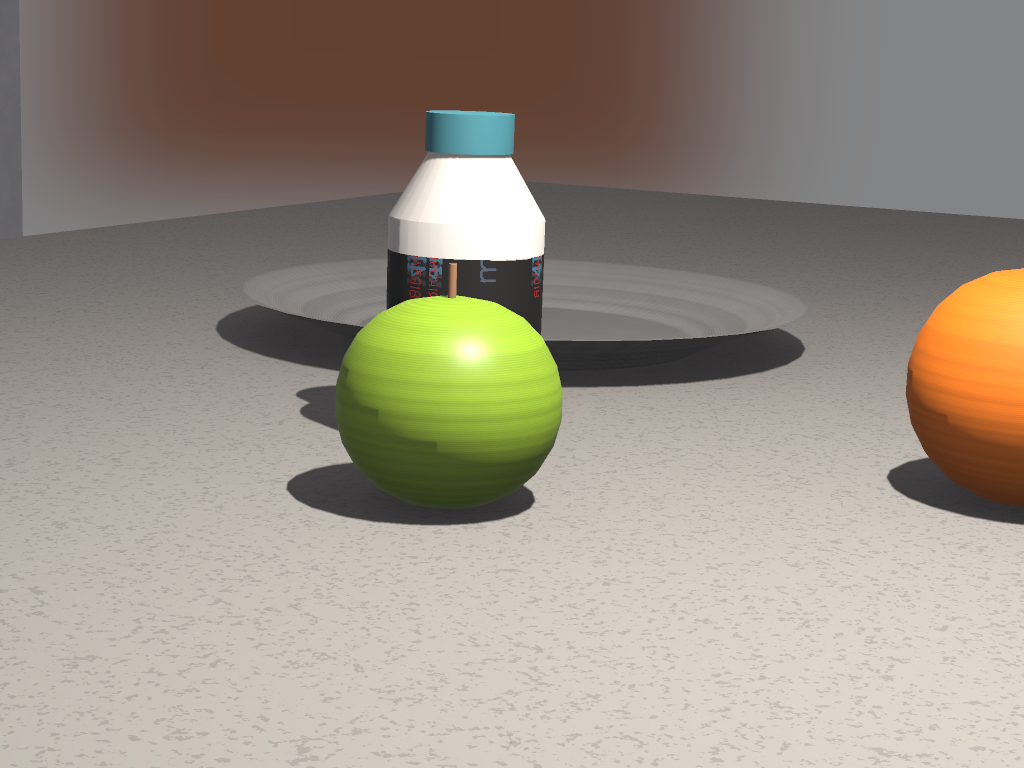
Query: I'm checking: point (x=451, y=470) further than 30 cm from the camera?
Result: yes
Query: How far from the camera would you say point (x=499, y=331) is? Tell me briefly.
Result: I'd say 51.8 cm.
Query: Is point (x=437, y=287) farther from the camera than point (x=371, y=274), or is it the other way around? Tell me briefly.
Result: Point (x=371, y=274).
Query: the depth at point (x=775, y=493)? Tell me briefly.
Result: 57.3 cm from the camera.
Query: Determine whether point (x=733, y=200) or point (x=483, y=159) is closer to the camera. Tell me briefly.
Result: Point (x=483, y=159) is closer.
